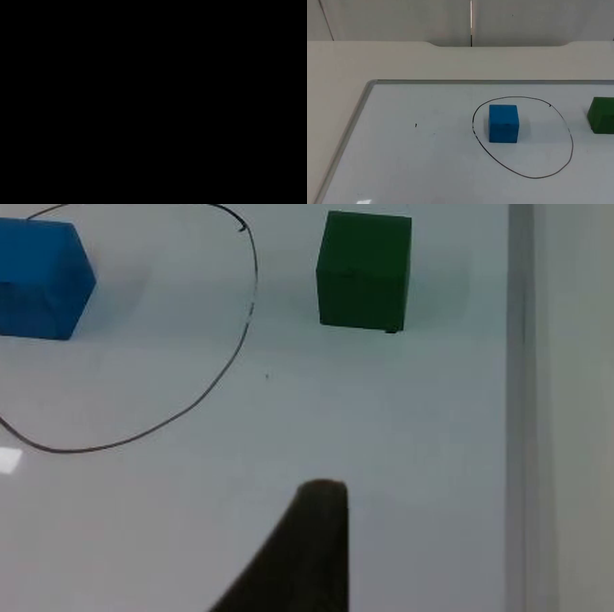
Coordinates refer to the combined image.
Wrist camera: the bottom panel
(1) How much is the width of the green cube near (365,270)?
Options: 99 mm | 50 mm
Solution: 50 mm
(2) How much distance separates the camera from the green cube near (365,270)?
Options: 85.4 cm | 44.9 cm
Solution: 44.9 cm
